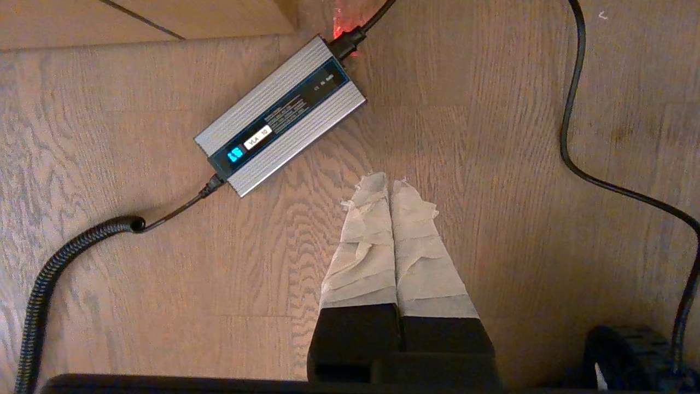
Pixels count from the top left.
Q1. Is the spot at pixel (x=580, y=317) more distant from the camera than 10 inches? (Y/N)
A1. Y

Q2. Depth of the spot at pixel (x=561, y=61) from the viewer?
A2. 0.480 metres

